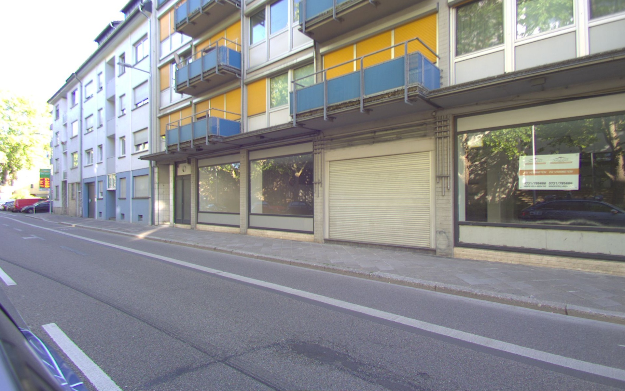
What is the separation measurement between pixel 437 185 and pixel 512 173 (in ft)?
25.4

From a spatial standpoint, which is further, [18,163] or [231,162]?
[18,163]

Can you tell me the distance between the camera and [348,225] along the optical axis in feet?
32.5

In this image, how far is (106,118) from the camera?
81.4ft

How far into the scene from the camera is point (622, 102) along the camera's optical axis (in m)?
5.90

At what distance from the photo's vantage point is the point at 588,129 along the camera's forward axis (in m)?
7.39

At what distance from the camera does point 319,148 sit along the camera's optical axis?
34.3 feet

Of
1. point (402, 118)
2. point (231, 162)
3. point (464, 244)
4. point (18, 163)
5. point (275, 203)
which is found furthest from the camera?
point (18, 163)

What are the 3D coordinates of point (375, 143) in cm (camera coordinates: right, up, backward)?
(192, 139, -923)

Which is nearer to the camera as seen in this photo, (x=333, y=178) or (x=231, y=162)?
(x=333, y=178)

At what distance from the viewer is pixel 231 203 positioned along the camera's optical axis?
56.8ft

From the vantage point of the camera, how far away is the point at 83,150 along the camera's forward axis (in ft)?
93.9

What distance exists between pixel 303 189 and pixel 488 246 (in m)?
15.0

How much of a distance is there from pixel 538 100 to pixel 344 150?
16.2 feet

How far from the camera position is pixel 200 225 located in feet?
51.1

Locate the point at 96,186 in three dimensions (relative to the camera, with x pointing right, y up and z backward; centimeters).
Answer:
(-1693, 61, -2603)

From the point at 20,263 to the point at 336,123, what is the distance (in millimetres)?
8934

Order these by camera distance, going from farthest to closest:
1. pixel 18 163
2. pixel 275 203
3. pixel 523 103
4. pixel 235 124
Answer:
pixel 18 163, pixel 275 203, pixel 235 124, pixel 523 103

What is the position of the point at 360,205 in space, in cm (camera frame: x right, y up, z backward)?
(155, -31, -961)

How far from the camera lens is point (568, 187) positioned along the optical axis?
6472mm

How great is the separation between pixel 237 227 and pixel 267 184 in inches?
233

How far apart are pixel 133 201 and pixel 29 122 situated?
79.2 m

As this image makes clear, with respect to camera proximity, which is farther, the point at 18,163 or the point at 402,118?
the point at 18,163
